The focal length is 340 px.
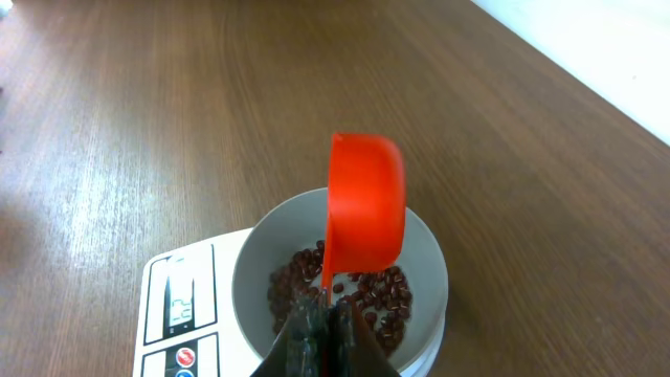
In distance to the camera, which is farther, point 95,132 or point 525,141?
point 95,132

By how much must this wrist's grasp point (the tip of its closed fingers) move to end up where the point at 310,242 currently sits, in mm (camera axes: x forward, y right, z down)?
(148, -15, 4)

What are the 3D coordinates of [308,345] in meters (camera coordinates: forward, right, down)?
(0.065, -0.005, 0.030)

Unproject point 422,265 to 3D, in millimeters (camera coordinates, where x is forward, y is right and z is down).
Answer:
(211, 56, 48)

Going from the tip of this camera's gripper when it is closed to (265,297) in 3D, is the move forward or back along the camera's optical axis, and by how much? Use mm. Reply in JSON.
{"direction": "forward", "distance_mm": 116}

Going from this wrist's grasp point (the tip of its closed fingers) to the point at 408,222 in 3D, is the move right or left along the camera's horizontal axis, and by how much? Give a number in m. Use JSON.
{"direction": "right", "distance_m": 0.048}

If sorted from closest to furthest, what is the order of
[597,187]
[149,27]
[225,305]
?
1. [225,305]
2. [597,187]
3. [149,27]

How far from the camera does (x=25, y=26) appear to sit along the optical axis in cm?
62.0

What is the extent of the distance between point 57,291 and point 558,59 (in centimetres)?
61.1

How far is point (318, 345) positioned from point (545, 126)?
40.1cm

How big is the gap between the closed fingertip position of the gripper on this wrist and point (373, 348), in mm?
31

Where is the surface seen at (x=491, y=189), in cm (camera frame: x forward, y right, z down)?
(32.8, 15.4, 0.1)

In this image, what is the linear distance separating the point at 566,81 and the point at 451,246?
0.980 feet

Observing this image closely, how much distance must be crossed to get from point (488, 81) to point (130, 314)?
0.464m

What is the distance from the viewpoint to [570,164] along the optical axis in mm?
341

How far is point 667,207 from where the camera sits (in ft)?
0.994

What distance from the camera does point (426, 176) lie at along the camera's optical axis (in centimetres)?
34.2

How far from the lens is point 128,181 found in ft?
1.186

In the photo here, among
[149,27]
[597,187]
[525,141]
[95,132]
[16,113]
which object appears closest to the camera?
[597,187]

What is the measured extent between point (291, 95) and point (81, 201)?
0.262 metres

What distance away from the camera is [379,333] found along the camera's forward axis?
0.680 feet

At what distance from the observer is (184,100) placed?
17.57 inches

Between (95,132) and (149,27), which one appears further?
(149,27)

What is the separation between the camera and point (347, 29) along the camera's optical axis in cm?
53.9

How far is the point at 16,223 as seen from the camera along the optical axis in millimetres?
336

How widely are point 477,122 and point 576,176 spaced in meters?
0.113

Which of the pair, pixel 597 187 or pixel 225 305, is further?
pixel 597 187
